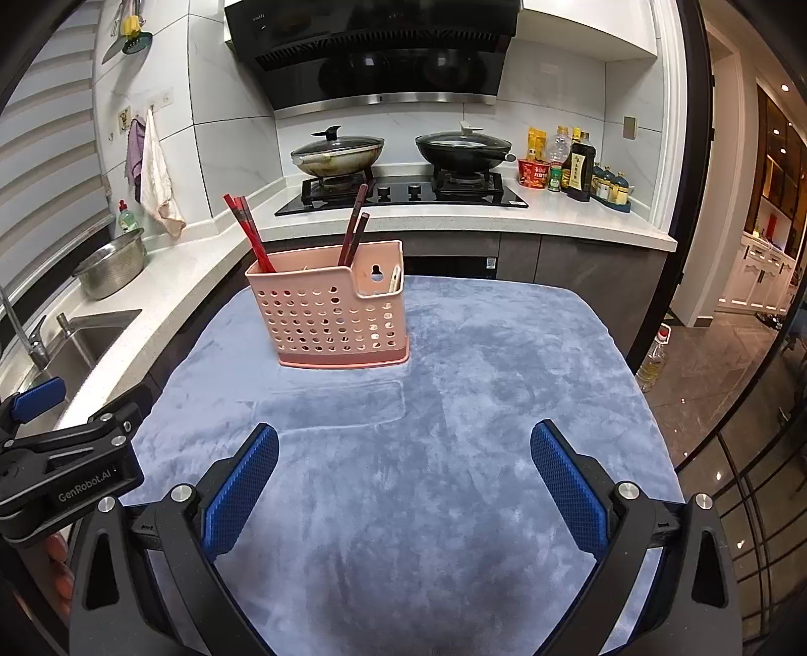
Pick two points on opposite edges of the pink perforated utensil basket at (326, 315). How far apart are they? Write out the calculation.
True span ≈ 15.9 cm
Opposite edges: (323, 246), (332, 368)
Apparent span = √((332 − 323)² + (368 − 246)²) = 122 px
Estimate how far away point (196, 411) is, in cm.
35.0
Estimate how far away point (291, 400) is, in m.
0.363
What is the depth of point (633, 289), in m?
0.847
